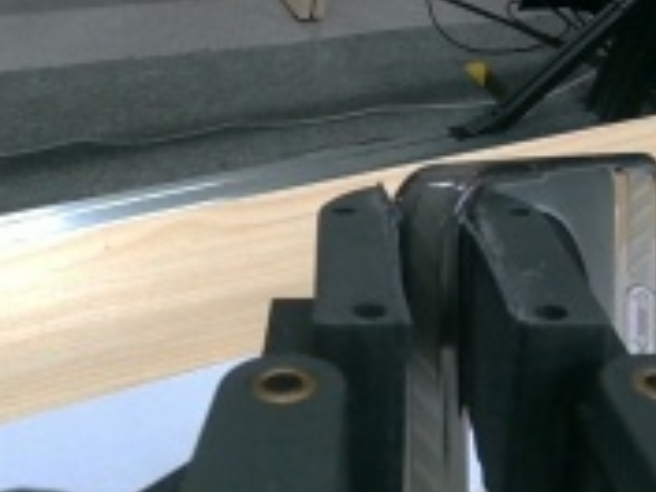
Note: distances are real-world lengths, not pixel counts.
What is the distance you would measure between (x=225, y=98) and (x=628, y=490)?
1.503 m

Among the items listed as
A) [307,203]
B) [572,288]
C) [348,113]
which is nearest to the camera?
[572,288]

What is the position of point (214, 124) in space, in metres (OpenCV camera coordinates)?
(-0.204, -0.220, 1.463)

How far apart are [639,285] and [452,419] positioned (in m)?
0.047

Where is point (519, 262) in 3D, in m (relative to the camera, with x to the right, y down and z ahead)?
(0.021, 0.002, 0.087)

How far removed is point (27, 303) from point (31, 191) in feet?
3.364

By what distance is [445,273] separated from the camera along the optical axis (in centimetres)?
10.2

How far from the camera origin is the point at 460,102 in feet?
5.333

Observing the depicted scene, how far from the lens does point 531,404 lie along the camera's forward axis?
0.078 metres

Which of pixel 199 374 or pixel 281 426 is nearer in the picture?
pixel 281 426

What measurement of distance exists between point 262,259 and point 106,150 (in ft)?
3.571

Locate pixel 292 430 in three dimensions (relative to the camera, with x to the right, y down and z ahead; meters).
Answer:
(-0.003, 0.015, 0.066)

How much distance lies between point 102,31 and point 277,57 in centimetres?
35.5

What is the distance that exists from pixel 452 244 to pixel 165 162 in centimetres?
131.5

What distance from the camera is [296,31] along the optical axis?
1725 millimetres

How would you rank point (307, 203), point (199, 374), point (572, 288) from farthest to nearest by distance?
1. point (307, 203)
2. point (199, 374)
3. point (572, 288)

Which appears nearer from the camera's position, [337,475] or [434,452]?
[337,475]

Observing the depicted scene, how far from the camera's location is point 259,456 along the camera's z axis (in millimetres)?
63

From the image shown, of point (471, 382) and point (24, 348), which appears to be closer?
point (471, 382)

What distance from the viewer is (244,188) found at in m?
1.351

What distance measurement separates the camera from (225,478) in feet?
0.199

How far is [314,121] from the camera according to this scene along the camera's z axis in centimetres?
151.0

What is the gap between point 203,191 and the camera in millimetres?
1333
